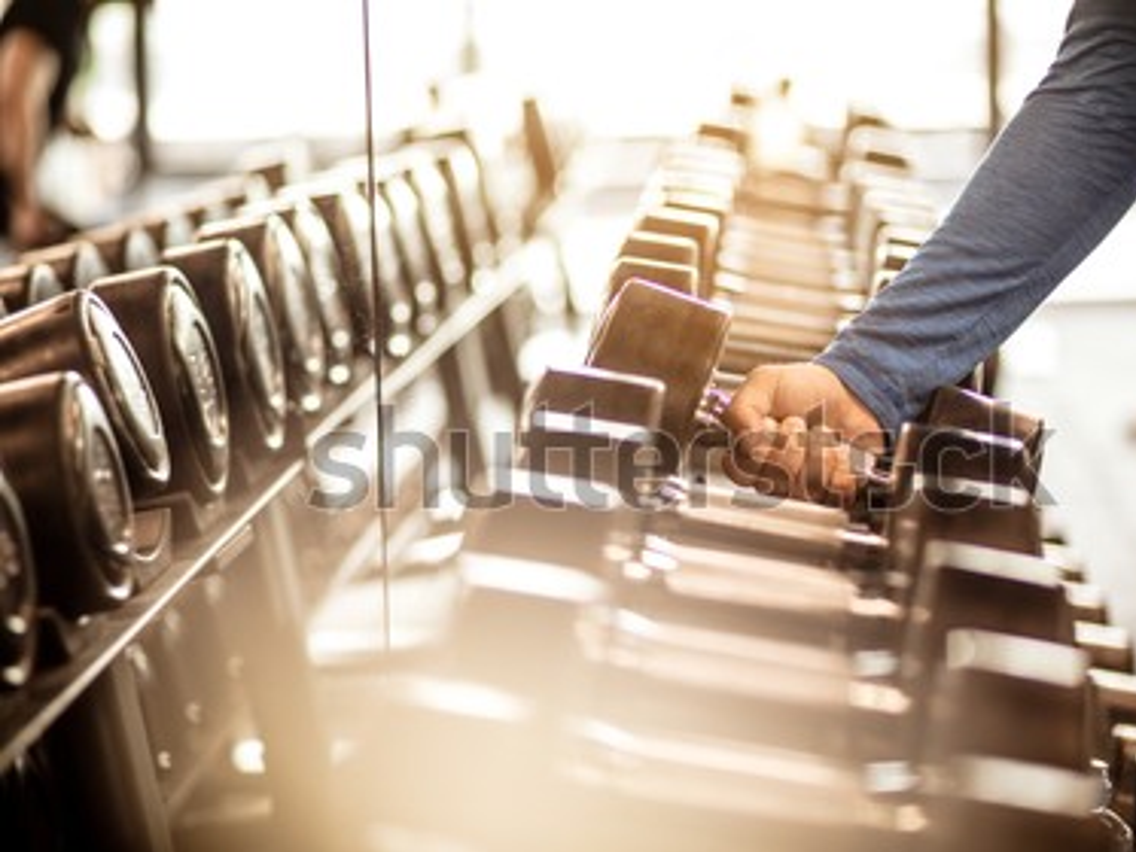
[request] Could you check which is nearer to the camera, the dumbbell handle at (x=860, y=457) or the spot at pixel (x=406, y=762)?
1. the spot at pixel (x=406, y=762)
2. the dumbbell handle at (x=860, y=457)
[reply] 1
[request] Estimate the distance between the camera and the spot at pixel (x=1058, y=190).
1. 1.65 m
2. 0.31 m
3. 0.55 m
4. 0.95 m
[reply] 1
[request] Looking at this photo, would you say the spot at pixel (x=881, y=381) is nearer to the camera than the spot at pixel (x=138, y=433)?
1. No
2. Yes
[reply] 2
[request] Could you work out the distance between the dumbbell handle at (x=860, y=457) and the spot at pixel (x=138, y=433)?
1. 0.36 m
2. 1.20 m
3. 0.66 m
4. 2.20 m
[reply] 3
